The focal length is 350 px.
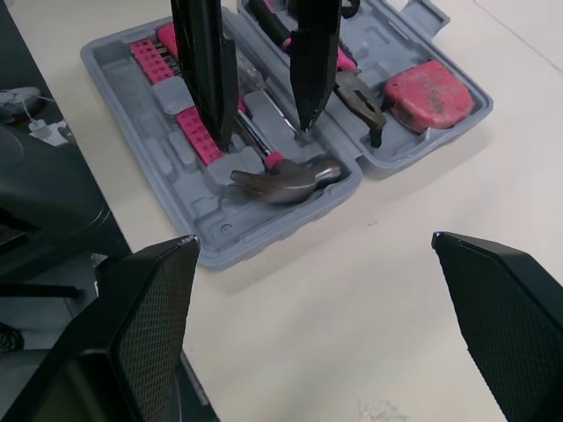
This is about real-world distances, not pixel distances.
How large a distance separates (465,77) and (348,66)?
0.093 m

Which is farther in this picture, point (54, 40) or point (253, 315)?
point (54, 40)

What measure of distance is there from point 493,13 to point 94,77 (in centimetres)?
38.1

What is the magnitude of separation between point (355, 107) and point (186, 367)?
0.204 metres

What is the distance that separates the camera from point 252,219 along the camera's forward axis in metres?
0.219

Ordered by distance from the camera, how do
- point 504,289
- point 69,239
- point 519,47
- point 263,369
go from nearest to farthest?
1. point 504,289
2. point 263,369
3. point 519,47
4. point 69,239

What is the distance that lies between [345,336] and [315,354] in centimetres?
2.0

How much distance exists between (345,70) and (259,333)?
0.668ft

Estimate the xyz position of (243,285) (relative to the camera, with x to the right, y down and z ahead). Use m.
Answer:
(-0.023, 0.042, 0.206)

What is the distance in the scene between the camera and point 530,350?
0.062 meters

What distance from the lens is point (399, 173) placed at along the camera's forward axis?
248mm

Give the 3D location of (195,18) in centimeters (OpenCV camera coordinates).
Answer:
(-3.4, -7.7, 13.5)

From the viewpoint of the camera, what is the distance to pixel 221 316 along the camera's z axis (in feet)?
0.647

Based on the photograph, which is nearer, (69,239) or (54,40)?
(54,40)

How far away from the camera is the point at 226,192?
222 millimetres

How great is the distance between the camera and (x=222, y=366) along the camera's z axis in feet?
0.610

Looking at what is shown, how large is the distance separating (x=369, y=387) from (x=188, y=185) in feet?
0.525

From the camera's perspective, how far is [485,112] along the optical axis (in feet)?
0.838

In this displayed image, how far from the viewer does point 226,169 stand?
22.4 centimetres

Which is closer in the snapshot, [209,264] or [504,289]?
[504,289]

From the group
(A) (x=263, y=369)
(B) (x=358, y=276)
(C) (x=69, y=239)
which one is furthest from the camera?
(C) (x=69, y=239)

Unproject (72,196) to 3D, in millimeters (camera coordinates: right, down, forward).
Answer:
(-224, -19, 368)

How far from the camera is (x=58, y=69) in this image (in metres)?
0.268
